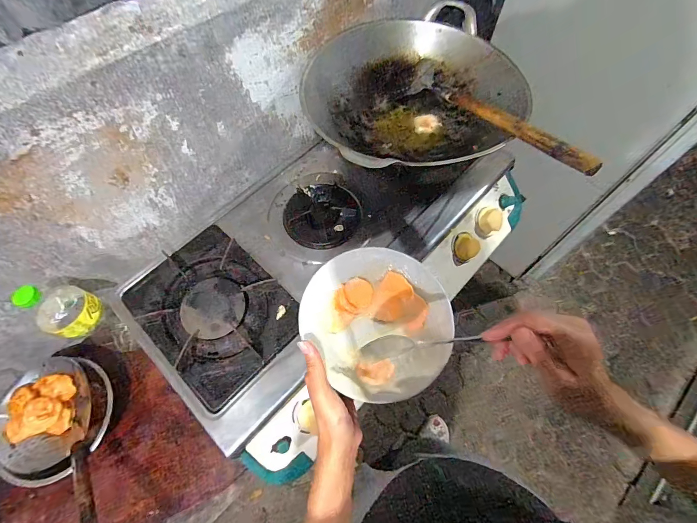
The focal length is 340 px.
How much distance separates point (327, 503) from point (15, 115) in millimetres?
542

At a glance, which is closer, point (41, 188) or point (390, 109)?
point (41, 188)

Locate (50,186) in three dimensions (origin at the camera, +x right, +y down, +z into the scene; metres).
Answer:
(-0.412, -0.104, 0.464)

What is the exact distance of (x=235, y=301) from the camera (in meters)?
0.540

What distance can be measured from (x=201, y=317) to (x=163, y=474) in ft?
1.047

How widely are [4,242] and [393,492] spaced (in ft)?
2.051

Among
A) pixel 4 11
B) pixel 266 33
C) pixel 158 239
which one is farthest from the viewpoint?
pixel 158 239

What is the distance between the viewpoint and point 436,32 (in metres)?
0.660

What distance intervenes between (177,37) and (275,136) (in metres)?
0.263

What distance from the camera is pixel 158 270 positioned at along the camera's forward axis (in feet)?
1.843

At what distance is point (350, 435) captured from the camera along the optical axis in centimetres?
32.4

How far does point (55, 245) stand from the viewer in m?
0.528

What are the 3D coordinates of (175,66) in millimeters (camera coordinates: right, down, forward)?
(-245, -277, 478)

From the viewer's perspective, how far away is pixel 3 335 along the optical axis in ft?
1.872

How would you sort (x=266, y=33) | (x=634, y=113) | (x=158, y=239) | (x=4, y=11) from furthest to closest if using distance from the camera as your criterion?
(x=634, y=113), (x=158, y=239), (x=266, y=33), (x=4, y=11)

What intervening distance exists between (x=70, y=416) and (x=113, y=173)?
430mm

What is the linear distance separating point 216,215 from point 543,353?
0.558 meters

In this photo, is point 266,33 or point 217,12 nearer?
point 217,12

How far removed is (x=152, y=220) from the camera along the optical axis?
0.624m

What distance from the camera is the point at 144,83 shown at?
1.518ft

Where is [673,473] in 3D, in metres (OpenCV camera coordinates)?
(0.282, 0.184, 0.291)

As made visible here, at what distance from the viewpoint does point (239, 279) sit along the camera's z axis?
1.841 feet

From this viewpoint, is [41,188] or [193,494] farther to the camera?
[193,494]
